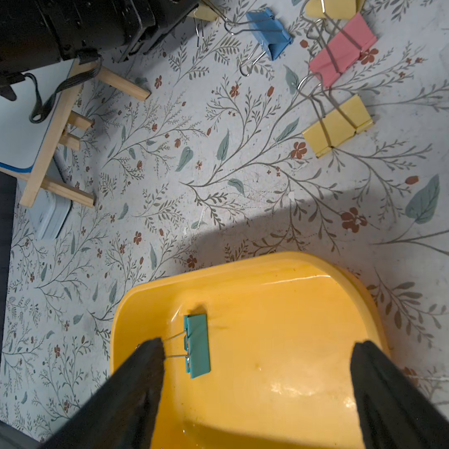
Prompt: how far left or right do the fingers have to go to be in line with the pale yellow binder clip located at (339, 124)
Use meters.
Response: 0.061 m to the right

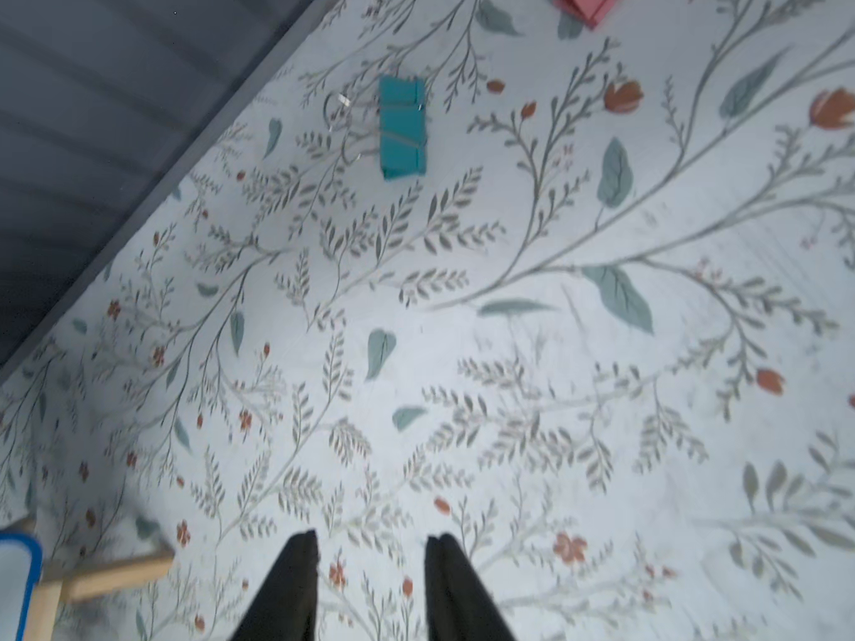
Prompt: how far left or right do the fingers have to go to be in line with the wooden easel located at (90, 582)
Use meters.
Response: 0.199 m to the left

